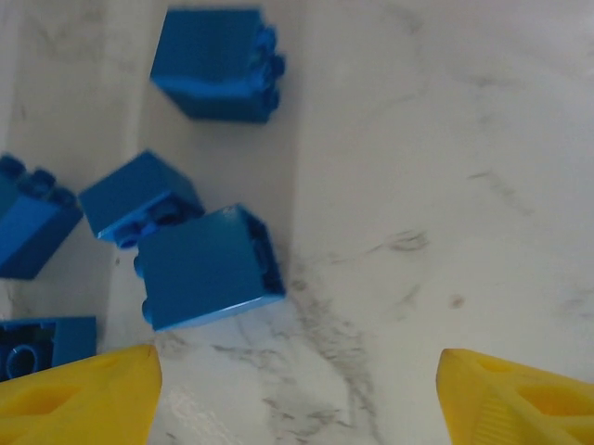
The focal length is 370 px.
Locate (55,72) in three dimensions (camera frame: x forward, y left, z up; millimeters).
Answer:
(187, 125, 79)

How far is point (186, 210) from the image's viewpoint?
13.8cm

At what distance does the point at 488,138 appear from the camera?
138 millimetres

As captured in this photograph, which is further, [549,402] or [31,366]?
[31,366]

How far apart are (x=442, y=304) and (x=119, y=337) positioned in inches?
5.07

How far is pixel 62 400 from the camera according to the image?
0.07m

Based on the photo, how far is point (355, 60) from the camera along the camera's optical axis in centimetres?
15.6

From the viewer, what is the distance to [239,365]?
0.14m

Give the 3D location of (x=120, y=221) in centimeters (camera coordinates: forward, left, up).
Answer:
(12.6, 6.1, 0.2)

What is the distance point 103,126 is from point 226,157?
0.221ft

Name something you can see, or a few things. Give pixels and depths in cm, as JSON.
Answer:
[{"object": "square blue brick", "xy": [209, 267], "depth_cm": 11.5}]

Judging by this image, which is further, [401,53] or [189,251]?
[401,53]

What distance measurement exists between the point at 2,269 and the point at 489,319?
0.19 metres

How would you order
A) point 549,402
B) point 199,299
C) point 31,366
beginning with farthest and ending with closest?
1. point 31,366
2. point 199,299
3. point 549,402

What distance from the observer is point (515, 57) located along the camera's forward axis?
5.61 inches

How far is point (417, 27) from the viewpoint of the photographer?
6.04 inches

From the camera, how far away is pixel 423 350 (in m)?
0.13

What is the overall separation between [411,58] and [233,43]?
0.241 ft
